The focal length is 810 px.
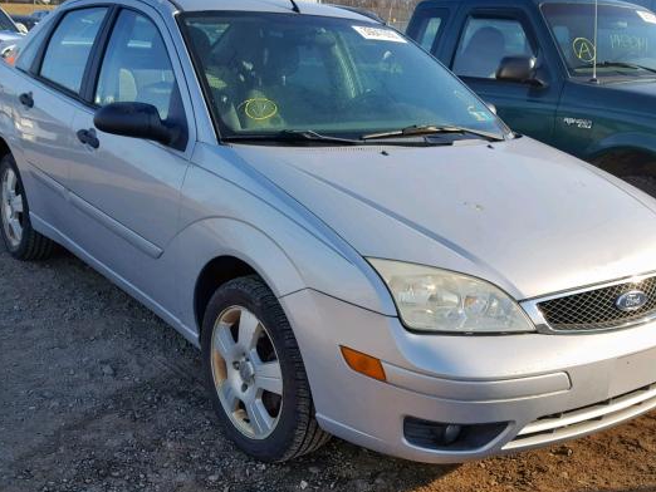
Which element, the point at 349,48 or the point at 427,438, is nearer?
the point at 427,438

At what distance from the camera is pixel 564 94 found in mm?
5212

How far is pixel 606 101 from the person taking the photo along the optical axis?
4.98 meters

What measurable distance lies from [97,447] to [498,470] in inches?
60.1

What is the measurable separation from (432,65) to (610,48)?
1.95 metres

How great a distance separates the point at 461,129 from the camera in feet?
12.3

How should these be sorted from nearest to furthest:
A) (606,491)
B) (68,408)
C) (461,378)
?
(461,378) < (606,491) < (68,408)

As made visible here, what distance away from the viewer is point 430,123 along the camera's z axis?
3726 mm

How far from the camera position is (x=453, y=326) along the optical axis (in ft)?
8.06

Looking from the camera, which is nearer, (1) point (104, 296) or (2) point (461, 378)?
(2) point (461, 378)

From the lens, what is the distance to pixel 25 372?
3744mm

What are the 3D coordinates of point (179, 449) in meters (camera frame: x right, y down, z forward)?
(-0.57, 0.78, 3.10)

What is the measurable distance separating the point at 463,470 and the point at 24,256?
337 cm

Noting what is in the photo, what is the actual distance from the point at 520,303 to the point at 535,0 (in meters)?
3.79

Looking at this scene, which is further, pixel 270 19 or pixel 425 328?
pixel 270 19

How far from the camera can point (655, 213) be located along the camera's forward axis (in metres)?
3.17

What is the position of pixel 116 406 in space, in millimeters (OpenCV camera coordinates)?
(-894, 678, 3429)

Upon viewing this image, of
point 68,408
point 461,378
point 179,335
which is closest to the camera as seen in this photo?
point 461,378

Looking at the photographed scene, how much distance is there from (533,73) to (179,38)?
2724 millimetres

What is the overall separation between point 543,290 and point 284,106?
58.8 inches

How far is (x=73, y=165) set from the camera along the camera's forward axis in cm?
411

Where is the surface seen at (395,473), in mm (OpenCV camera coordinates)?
(248, 842, 2957)

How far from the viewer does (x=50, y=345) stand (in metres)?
4.04
